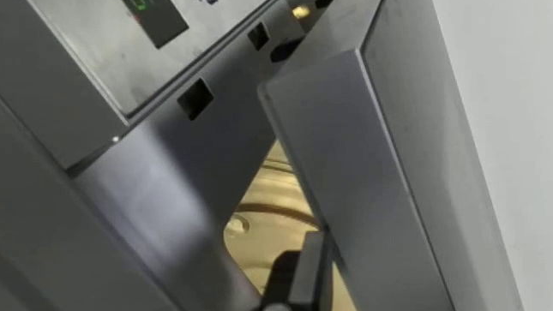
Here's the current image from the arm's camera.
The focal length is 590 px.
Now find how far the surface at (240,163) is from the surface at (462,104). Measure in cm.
19
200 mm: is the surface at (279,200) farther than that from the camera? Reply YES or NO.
YES
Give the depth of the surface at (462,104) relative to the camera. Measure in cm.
38
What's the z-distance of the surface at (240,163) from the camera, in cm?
24
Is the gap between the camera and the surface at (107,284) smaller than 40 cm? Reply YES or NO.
YES
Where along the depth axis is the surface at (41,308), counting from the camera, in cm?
19
